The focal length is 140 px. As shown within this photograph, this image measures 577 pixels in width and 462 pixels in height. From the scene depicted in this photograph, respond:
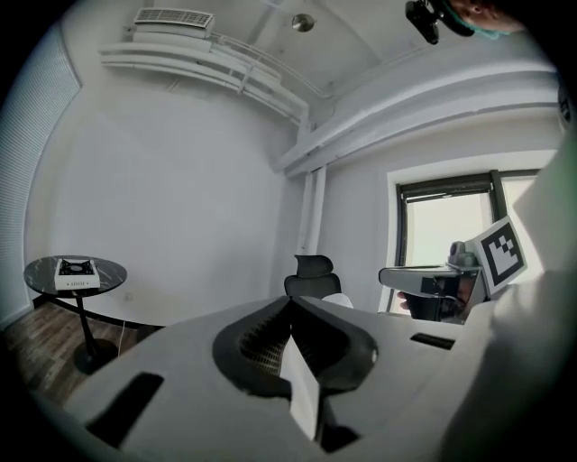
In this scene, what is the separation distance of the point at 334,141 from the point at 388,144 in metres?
0.506

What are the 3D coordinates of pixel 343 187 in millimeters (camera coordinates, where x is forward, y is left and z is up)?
(1376, -603, 464)

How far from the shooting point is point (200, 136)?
1.180m

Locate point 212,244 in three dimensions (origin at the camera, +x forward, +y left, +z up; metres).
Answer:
(1.280, 0.774, -0.144)

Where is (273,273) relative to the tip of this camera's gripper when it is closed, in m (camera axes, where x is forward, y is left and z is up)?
(1.557, 0.192, -0.502)

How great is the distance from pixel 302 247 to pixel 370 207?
2.543 feet

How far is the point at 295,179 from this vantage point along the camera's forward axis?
6.196 feet

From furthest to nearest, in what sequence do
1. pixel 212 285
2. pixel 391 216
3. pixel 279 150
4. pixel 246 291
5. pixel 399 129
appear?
pixel 279 150 → pixel 246 291 → pixel 212 285 → pixel 391 216 → pixel 399 129

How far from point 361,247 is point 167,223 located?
5.949 feet

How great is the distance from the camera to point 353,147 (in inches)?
39.70

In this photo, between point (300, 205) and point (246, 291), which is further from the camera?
point (300, 205)

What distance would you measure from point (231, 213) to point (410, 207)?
6.063 feet

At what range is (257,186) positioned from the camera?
156.9 centimetres

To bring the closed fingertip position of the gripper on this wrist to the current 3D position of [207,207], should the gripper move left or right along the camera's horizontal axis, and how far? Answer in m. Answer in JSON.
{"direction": "left", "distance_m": 0.827}

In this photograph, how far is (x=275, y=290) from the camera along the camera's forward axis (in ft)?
5.477

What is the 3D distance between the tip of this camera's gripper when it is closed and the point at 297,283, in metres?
0.785

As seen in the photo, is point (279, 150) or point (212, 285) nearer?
point (212, 285)

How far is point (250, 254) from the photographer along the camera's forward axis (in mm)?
1507

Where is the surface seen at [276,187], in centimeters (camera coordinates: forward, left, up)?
(171.4, 15.4, 55.6)

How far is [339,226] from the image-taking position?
134.8 centimetres

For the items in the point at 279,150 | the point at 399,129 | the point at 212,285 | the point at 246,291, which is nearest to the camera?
the point at 399,129

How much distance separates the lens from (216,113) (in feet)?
4.117

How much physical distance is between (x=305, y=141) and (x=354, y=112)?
1.731ft

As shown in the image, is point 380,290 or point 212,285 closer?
point 380,290

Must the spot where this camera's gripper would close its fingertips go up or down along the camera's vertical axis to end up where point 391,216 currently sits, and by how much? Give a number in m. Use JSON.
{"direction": "up", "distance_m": 0.172}

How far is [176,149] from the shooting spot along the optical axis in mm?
1050

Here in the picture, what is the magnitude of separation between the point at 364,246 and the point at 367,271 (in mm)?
211
